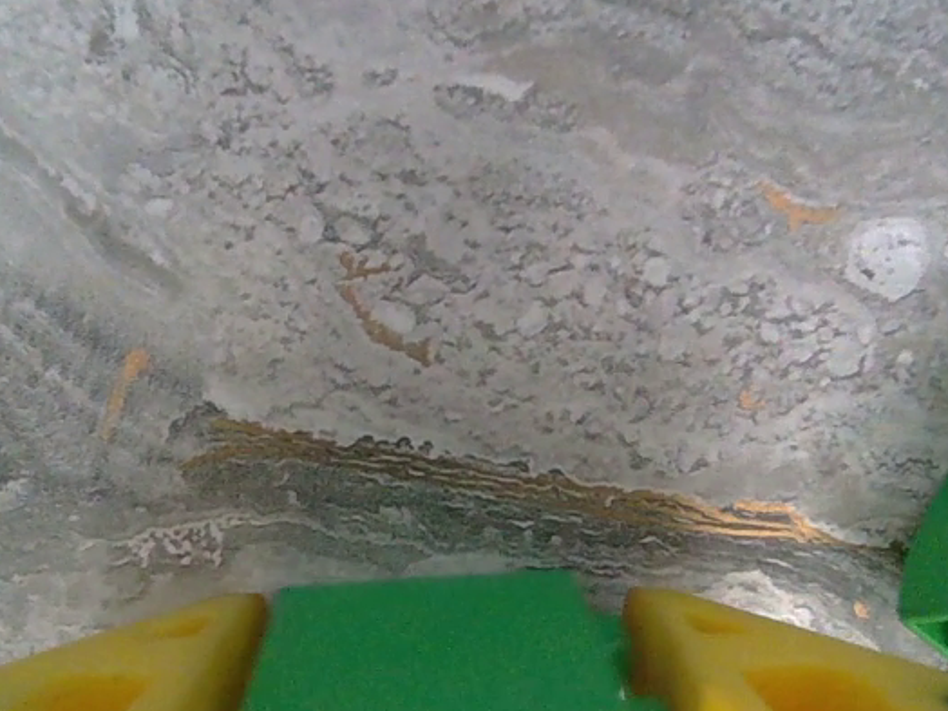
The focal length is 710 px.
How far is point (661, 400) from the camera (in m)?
0.09
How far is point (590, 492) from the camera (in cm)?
9.2
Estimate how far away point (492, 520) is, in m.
0.09
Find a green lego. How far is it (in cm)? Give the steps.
Position in the image: (471, 686)
Endpoints: (250, 683), (623, 683)
Apparent span = 623 - 250 = 373 px
True span ~ 3.8 cm
Distance = focal length * true span / apparent span = 710 * 3.8 / 373 = 7.2 cm
